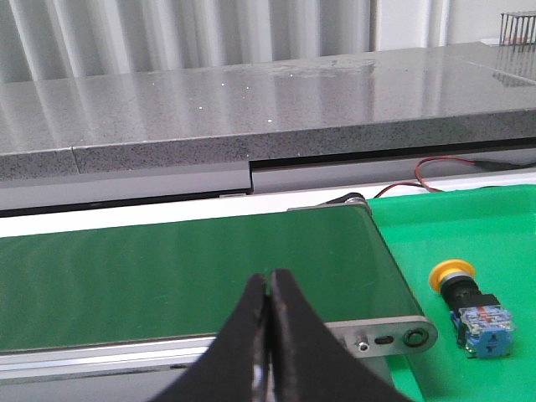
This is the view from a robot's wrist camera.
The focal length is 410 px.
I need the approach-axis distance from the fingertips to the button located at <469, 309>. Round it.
13 cm
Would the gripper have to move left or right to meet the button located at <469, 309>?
right
